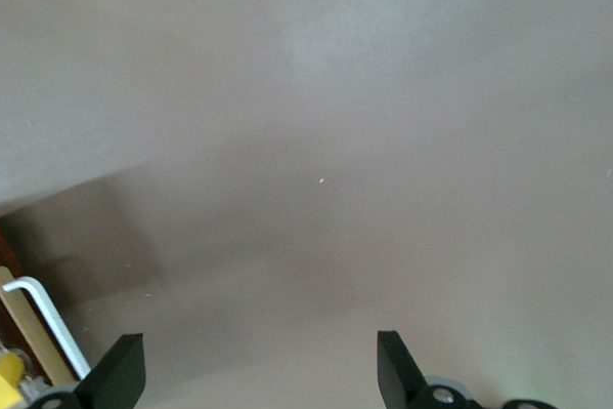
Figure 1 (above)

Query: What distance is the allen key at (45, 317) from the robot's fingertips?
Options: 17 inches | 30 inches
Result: 17 inches
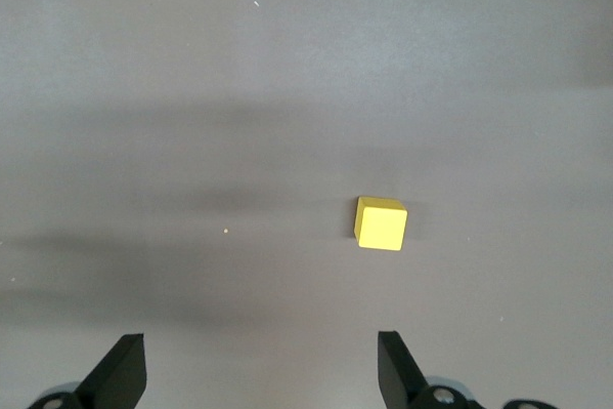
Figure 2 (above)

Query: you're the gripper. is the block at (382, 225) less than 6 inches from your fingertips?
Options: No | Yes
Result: No
